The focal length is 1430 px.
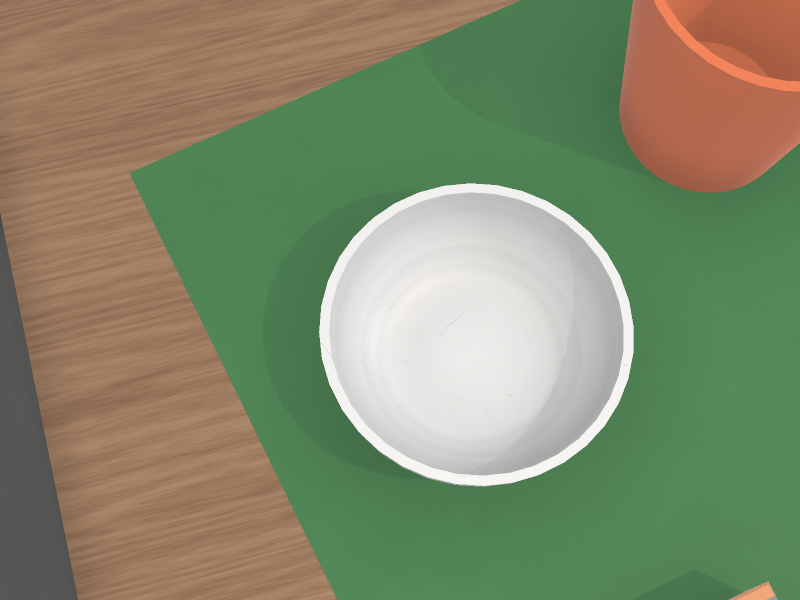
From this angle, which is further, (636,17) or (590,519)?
(590,519)

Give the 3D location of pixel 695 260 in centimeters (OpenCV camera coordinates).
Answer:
(9.8, -1.3, 47.4)

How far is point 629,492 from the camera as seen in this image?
17.71 inches

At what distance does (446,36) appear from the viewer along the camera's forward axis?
0.497m

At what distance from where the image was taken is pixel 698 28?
488 mm

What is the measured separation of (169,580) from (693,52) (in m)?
0.905

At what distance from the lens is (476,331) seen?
18.11 inches

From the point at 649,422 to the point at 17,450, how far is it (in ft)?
2.374

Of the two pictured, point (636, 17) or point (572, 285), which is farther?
point (572, 285)

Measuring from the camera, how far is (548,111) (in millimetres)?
489

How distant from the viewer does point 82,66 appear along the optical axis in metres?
1.336

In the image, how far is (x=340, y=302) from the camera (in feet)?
1.447

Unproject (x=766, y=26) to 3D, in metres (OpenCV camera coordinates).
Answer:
(0.122, -0.091, 0.477)

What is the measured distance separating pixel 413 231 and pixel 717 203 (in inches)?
4.18

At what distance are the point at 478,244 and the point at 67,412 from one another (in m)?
0.842

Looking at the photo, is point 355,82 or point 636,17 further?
point 355,82

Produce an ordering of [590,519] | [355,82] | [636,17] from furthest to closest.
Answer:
[355,82] > [590,519] > [636,17]

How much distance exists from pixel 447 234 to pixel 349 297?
0.128ft

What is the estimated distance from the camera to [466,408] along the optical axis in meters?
0.452

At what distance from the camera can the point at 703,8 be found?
1.567ft

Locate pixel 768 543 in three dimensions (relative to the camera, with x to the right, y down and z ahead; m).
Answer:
(0.115, 0.076, 0.446)

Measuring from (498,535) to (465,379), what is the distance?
5.0 cm

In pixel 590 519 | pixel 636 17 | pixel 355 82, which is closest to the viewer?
pixel 636 17
